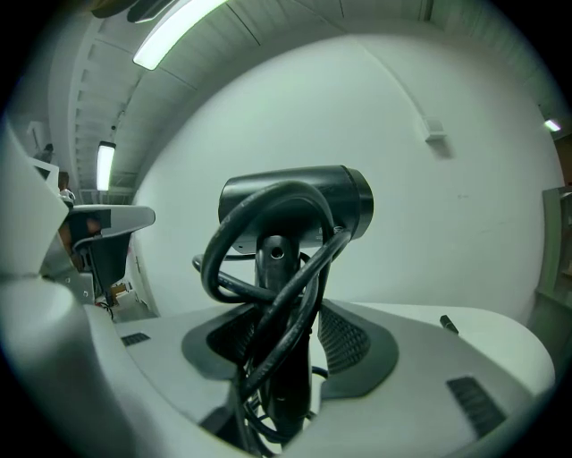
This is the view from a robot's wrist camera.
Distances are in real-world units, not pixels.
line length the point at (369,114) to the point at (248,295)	65 centimetres
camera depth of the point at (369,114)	37 centimetres
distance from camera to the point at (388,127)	35 centimetres
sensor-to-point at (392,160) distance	36 centimetres
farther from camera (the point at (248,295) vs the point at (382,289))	The point at (382,289)
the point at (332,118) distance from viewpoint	42 centimetres
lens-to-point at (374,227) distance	41 centimetres
